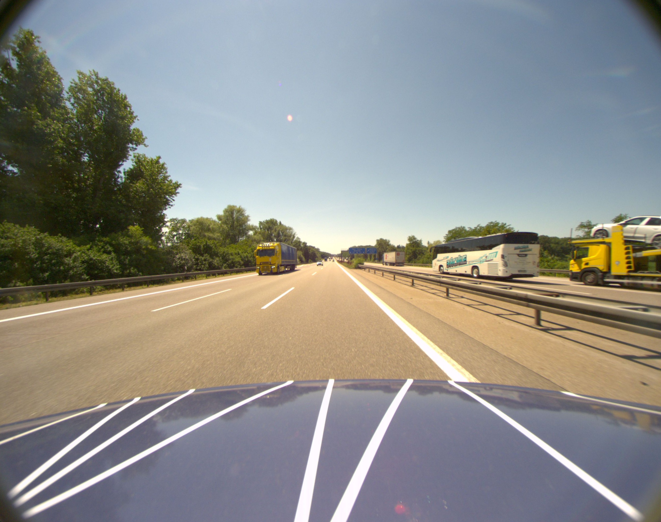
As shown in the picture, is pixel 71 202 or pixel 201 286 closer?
pixel 201 286

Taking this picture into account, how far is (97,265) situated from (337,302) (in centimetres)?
1748

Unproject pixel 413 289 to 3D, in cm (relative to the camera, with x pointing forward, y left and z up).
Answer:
(1239, -436, -136)

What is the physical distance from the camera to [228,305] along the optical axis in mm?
9020

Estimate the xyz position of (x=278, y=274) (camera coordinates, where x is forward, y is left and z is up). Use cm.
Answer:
(2899, 672, -137)

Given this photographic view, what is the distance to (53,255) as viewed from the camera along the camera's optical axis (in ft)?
44.6

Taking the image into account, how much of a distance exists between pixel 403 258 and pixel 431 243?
778 inches

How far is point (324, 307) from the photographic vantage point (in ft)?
26.7

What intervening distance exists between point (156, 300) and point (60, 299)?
23.6 ft

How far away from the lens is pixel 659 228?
455 inches

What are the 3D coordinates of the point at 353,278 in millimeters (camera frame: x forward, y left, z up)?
(20035, -1847, -1264)

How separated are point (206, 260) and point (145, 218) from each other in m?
7.92

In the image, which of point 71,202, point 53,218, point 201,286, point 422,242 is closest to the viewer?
point 201,286

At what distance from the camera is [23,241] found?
12.3m

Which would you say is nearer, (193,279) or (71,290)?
(71,290)

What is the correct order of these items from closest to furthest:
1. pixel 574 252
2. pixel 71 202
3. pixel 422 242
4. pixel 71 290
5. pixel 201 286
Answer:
pixel 71 290 → pixel 574 252 → pixel 201 286 → pixel 71 202 → pixel 422 242

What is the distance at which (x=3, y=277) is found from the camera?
446 inches

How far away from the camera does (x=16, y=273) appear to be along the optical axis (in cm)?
1175

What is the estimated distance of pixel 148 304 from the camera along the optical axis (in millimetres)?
10098

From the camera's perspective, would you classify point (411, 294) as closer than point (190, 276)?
Yes

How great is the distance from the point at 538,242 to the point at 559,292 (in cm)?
327

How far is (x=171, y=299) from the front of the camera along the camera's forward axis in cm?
1131

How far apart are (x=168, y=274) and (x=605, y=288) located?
33696 millimetres
